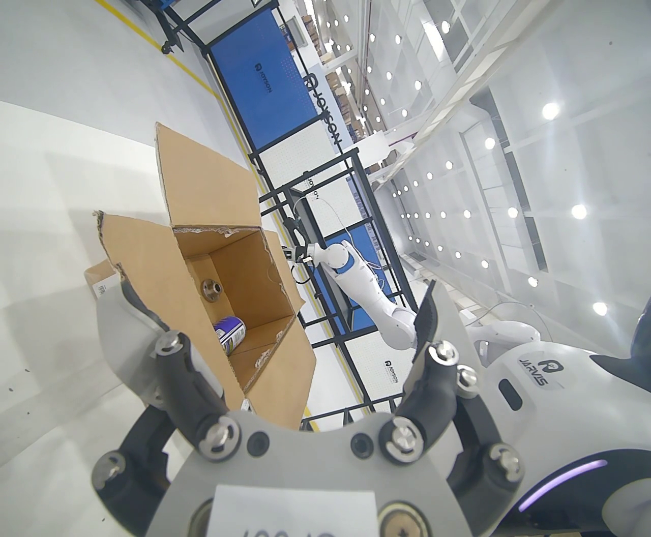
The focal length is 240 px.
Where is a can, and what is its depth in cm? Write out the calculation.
Location: (231, 330)
Edges: (224, 317), (237, 345)
Size in pixels = √((237 − 224)² + (345 − 317)²) = 31 px
Physical size ≈ 6.3 cm
Depth = focal length × physical size ÷ size in pixels = 240 × 6.3 ÷ 31 = 48.8 cm
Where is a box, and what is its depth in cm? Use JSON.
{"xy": [195, 181], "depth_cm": 33.8}
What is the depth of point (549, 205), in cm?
387.5
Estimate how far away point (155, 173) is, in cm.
53.0
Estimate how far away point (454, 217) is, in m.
5.61
